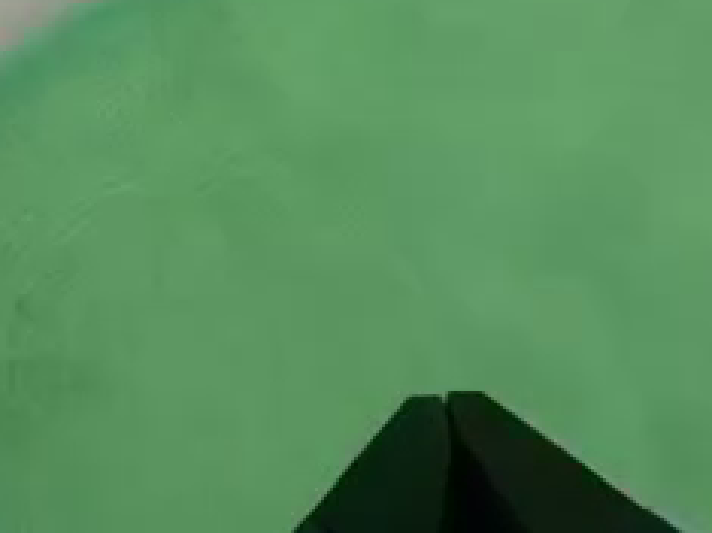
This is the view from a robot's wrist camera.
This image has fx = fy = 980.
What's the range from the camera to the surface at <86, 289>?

16.6 cm

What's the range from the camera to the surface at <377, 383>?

17.6 cm

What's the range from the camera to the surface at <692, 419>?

19.1 cm

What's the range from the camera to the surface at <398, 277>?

18.3 cm

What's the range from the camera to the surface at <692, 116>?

21.4 cm

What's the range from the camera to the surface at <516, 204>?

19.5 cm

